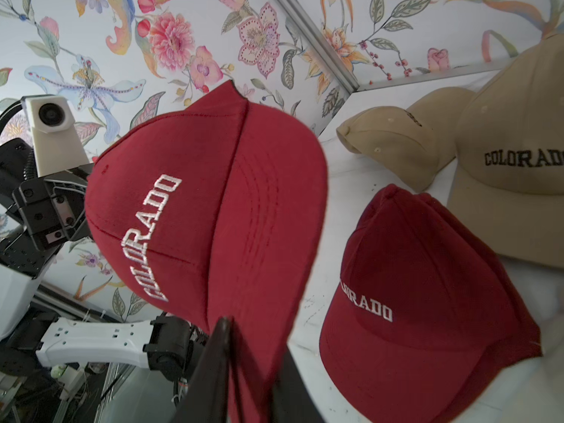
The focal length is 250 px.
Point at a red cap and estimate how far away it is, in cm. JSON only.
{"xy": [422, 306], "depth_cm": 23.9}
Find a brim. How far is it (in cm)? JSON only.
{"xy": [514, 230], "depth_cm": 27.2}
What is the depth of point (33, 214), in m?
0.24
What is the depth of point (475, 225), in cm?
30.6
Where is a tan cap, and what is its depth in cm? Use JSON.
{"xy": [532, 191], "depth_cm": 27.4}
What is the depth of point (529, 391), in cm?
19.8
